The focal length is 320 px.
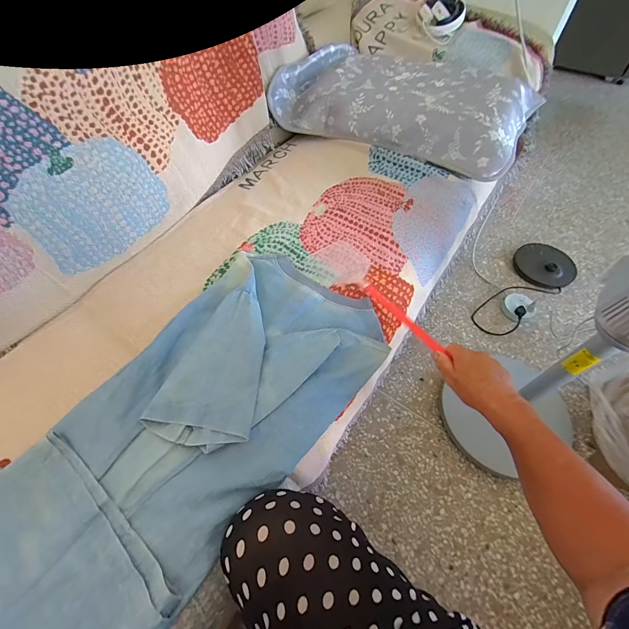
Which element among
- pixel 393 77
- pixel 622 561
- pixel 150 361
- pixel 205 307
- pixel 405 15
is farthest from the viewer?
pixel 405 15

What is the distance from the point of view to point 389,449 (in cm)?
85.8

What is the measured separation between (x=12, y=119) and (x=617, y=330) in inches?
41.29

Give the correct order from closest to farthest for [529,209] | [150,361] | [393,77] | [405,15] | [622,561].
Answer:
[622,561] → [150,361] → [393,77] → [405,15] → [529,209]

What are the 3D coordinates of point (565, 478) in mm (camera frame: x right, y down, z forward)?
(267, 174, 343)

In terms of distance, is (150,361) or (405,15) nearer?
(150,361)

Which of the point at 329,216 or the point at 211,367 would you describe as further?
the point at 329,216

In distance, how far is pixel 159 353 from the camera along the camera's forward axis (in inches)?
21.25

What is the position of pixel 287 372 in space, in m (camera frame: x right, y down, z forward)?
(-0.044, 0.093, 0.514)

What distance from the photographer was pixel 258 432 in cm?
48.2

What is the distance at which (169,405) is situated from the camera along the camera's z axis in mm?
491

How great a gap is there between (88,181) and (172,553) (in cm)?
67.1

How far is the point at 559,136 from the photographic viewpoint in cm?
169.4

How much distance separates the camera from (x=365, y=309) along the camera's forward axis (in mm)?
585

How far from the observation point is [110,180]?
0.67m

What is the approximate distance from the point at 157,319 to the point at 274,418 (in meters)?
0.31

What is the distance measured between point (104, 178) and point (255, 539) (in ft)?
2.33

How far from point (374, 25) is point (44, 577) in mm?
1536

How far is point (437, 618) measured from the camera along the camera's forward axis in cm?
38.4

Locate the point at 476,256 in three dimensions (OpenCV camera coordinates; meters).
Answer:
(0.626, -0.225, 1.246)

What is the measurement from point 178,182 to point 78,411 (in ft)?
1.79

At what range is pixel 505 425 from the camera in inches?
15.19

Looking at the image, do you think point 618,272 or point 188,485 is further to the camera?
point 618,272
